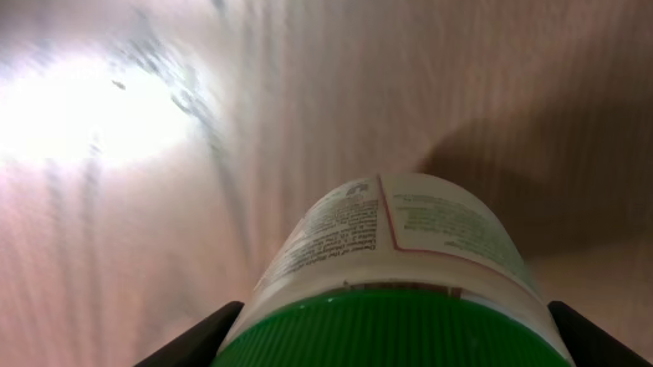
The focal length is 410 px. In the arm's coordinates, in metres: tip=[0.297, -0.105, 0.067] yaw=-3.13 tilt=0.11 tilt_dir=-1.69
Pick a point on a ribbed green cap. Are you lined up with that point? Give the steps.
Ribbed green cap: at (357, 346)
Where the gripper would land: (382, 201)
Offset right in the picture ~ -0.004 m
Offset up in the picture ~ 0.024 m (measured in the arm's xy plane; from this camera angle, the point appears below the landing spot)
Picture right, in the arm's axes = (cos(yaw), sin(yaw)) = (cos(-3.13), sin(-3.13)) = (-1.000, -0.012)
Picture up, in the arm's axes = (-sin(yaw), cos(yaw)) = (0.012, -1.000)
Move = offset right * picture right + offset up * picture up = -0.004 * (-1.000, -0.012) + 0.024 * (0.012, -1.000) = (0.004, -0.024) m
Goal = tip + move = (0.297, -0.105) + (0.004, -0.024) = (0.301, -0.129) m
Length of the move = sqrt(0.004**2 + (-0.024)**2) = 0.024 m
Lined up (within 0.02 m)? 0.024 >= 0.02, so no
